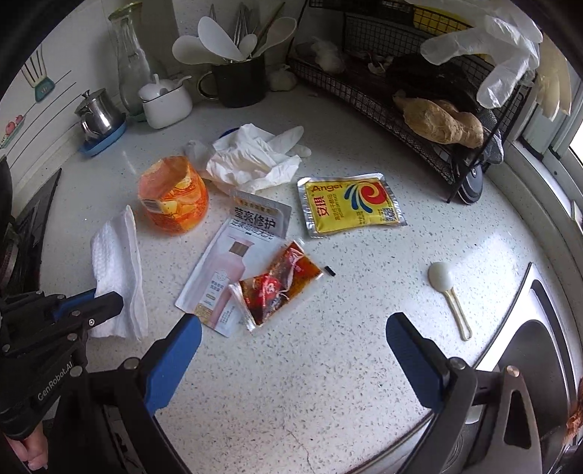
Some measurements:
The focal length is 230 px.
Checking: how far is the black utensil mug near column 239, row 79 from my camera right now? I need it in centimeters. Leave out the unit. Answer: 29.3
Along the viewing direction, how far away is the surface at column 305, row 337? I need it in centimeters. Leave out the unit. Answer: 16.1
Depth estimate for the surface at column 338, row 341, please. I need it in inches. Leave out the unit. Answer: 6.2
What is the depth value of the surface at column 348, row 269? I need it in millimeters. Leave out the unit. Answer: 189
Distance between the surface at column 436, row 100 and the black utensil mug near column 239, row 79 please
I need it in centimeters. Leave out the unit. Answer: 28.3
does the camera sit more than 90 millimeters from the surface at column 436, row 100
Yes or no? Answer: yes
